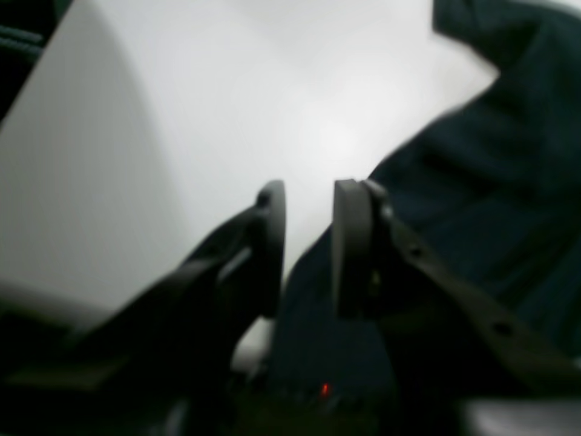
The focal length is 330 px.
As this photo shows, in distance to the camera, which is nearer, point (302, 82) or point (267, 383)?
point (267, 383)

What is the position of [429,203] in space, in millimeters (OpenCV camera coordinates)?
(97, -10, 222)

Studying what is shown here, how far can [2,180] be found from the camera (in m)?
0.212

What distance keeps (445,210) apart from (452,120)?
0.078 m

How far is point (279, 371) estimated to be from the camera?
0.190 m

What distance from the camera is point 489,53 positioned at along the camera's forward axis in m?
0.269

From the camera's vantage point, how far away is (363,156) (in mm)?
236

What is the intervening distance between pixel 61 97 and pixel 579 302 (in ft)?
1.232

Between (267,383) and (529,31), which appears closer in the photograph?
(267,383)

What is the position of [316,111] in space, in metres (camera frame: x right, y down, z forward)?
(0.020, -0.078, 0.243)

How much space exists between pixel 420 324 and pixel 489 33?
1.011 ft

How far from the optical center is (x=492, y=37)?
10.81 inches

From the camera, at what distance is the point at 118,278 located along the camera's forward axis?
20.1 centimetres

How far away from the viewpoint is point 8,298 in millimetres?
193

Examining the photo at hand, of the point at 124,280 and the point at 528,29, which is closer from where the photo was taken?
the point at 124,280

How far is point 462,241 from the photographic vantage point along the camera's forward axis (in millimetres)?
206

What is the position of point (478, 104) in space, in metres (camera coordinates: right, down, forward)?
(0.150, -0.090, 0.251)

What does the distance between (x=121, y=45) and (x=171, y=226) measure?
0.142 m

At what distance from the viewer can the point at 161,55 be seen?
0.246 m

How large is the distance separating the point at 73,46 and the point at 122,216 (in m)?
0.134

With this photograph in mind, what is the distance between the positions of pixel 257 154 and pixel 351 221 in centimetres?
14.8
